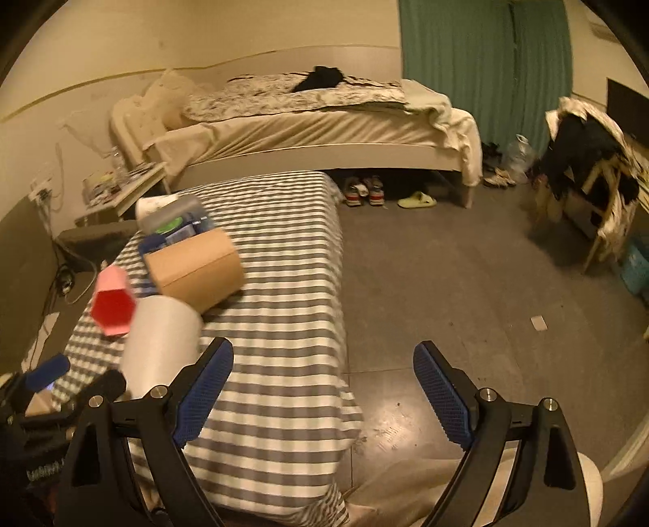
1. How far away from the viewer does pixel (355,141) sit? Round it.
Maybe 45 inches.
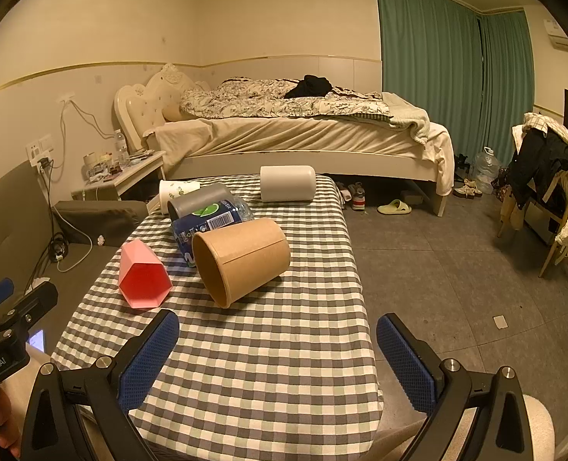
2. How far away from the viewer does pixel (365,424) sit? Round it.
Maybe 6 inches.
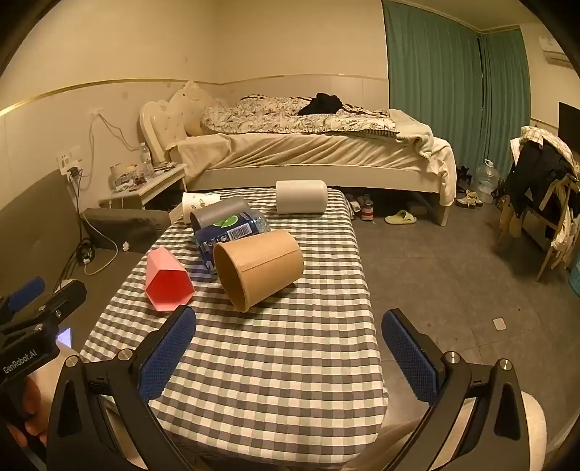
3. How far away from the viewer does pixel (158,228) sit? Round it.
Maybe 28 inches.
